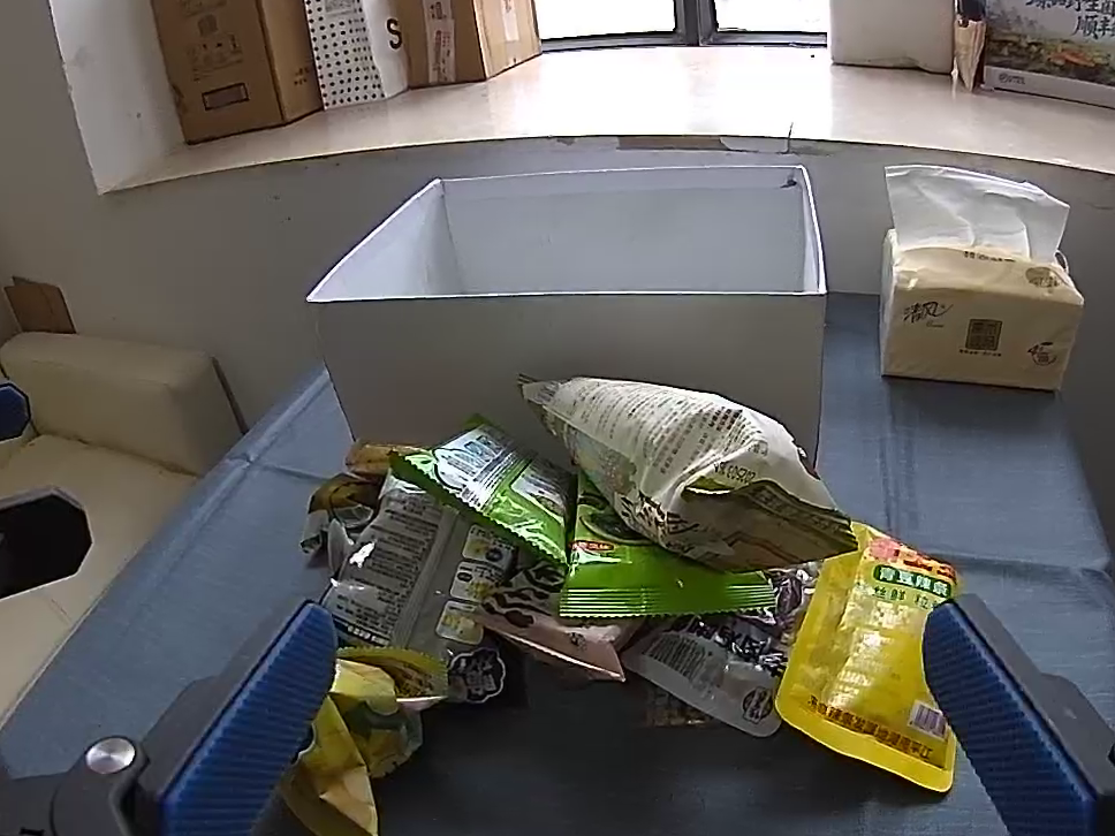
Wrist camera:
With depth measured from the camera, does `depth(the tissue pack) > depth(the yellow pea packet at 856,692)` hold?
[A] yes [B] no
[A]
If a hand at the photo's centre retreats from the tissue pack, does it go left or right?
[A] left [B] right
[A]
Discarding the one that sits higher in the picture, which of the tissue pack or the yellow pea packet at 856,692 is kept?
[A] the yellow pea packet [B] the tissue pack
[A]
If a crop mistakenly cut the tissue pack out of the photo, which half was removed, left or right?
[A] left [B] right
[B]
